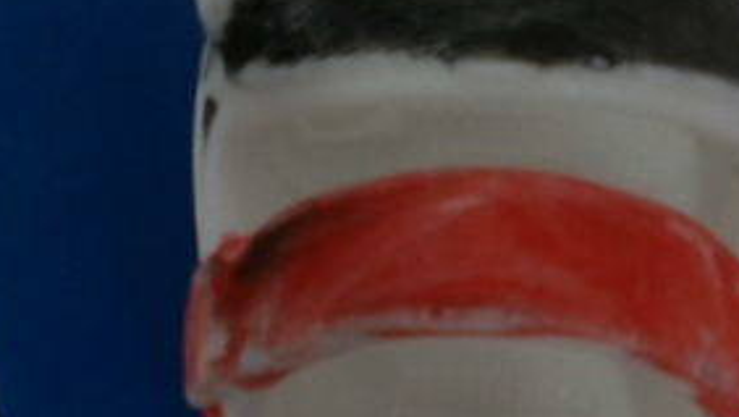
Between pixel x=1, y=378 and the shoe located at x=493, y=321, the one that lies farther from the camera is pixel x=1, y=378.
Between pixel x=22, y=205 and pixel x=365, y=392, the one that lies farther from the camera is pixel x=22, y=205.
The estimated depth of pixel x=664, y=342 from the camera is three inches.
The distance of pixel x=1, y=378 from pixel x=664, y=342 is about five inches.
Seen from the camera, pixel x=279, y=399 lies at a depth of three inches.
